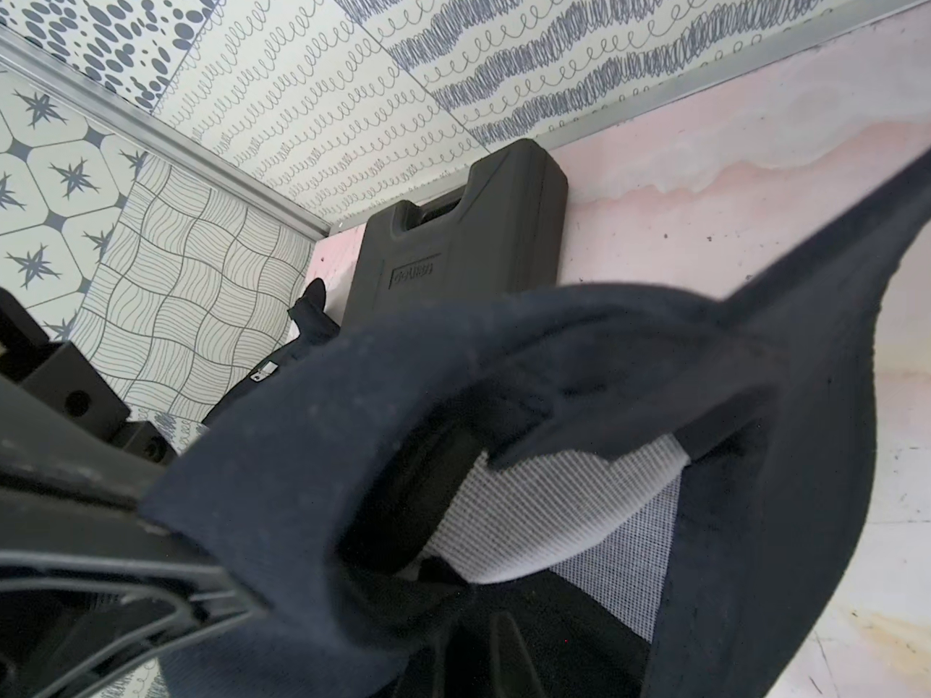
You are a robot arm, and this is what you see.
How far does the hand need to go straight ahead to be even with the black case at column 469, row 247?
about 330 millimetres

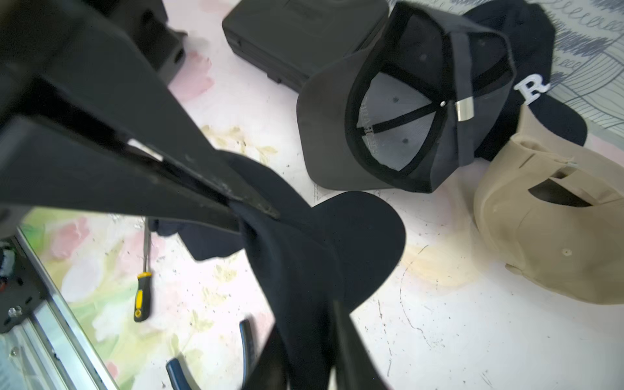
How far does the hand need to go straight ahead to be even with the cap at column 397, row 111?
about 314 millimetres

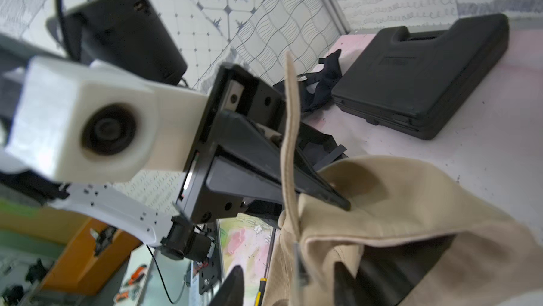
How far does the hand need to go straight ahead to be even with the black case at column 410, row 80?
about 293 millimetres

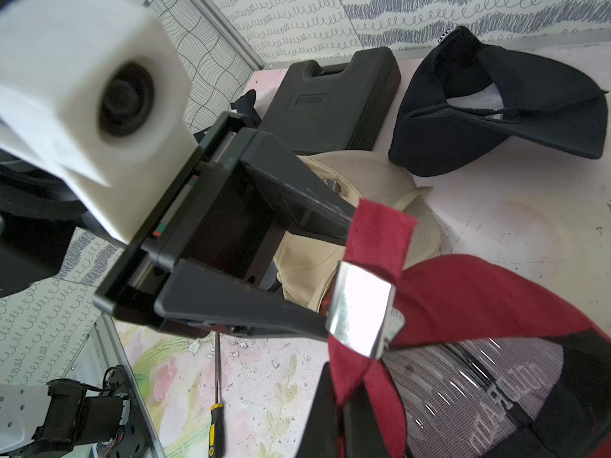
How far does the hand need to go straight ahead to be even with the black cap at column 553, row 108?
about 247 millimetres

